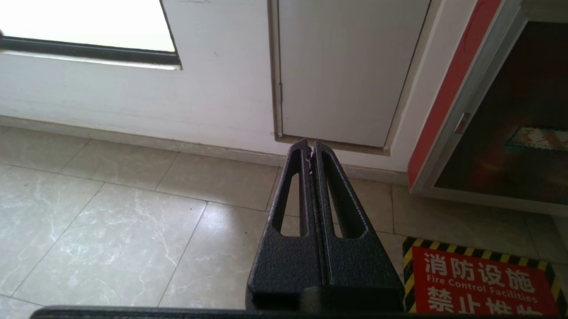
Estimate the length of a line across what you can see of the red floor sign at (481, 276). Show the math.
True size ~ 59.3 cm
Endpoints: (403, 275), (554, 278)
Size in the image = sqrt((554 - 403)**2 + (278 - 275)**2) = 151 px
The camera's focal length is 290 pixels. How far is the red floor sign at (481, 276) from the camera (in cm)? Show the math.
Depth = focal length * true size / size in the image = 290 * 59.3 / 151 = 113.9 cm
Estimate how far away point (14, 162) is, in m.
1.596
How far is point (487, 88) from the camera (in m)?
0.855
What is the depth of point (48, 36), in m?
1.348
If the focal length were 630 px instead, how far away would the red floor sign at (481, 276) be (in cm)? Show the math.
Depth = focal length * true size / size in the image = 630 * 59.3 / 151 = 247.4 cm
